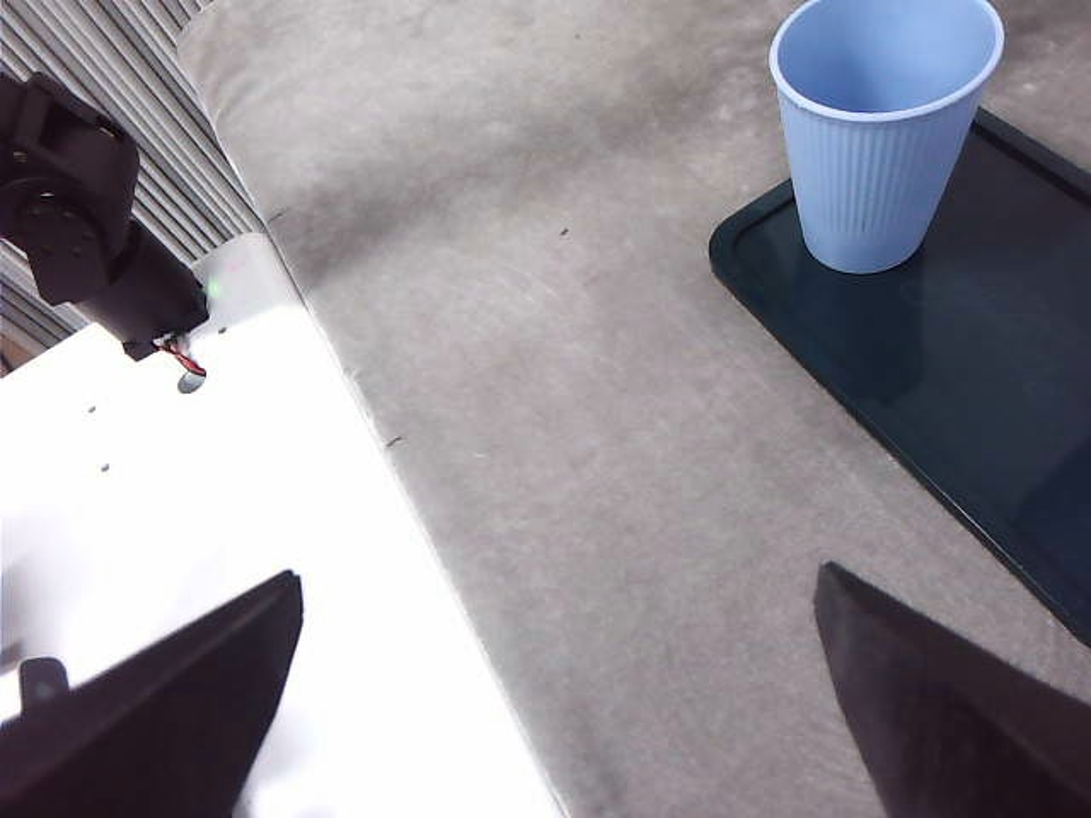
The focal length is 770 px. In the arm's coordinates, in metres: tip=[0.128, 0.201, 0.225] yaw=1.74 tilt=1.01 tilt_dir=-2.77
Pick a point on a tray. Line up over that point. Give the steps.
Tray: at (955, 375)
Spot straight below the gripper: (723, 791)
Error right in the picture ~ 0.120 m
Error up in the picture ~ 0.160 m
Picture right, in the arm's axes = (cos(yaw), sin(yaw)) = (cos(1.74), sin(1.74)) = (-0.168, 0.986)
Picture up, in the arm's axes = (-sin(yaw), cos(yaw)) = (-0.986, -0.168)
Move = error right * picture right + error up * picture up = 0.120 * (-0.168, 0.986) + 0.160 * (-0.986, -0.168) = (-0.178, 0.091) m
New position = tip + move = (0.128, 0.201) + (-0.178, 0.091) = (-0.050, 0.292) m
Length of the move = sqrt((-0.178)**2 + 0.091**2) = 0.200 m
Lined up to begin with (within 0.02 m)? 0.200 >= 0.02, so no
